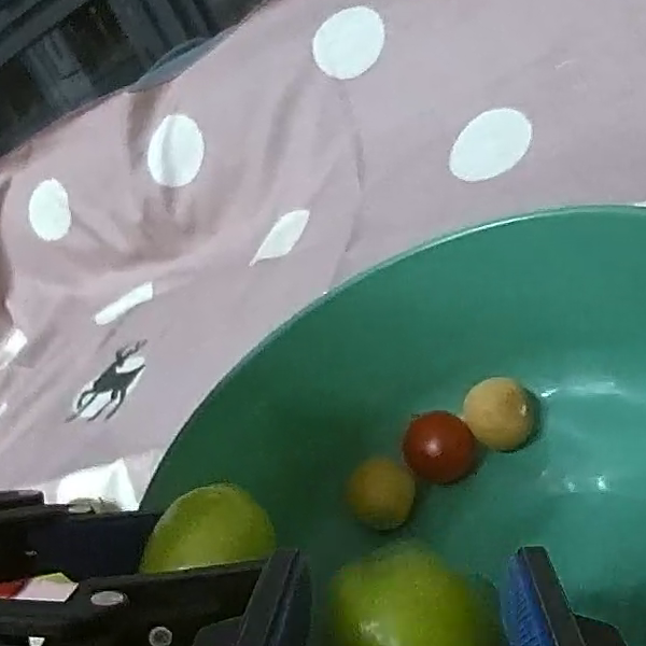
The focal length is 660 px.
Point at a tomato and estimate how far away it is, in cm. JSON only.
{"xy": [440, 448], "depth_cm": 25.3}
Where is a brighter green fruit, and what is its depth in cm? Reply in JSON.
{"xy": [212, 525], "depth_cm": 15.6}
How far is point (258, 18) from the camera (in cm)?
56.1
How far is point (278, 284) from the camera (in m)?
0.491
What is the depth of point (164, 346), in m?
0.502
